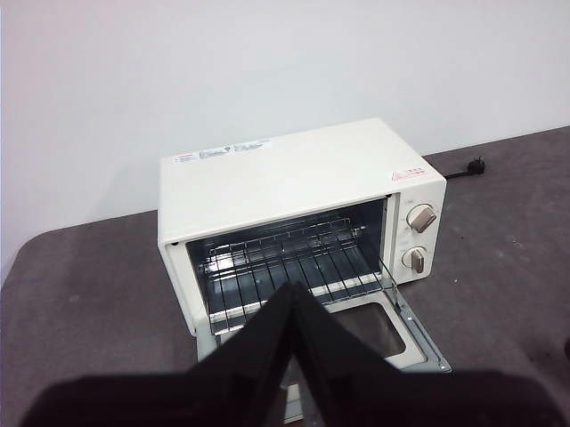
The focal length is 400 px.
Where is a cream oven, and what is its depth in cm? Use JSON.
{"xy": [228, 242], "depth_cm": 68.2}
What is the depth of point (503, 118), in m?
0.95
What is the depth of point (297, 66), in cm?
76.2
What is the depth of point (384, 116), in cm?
86.9
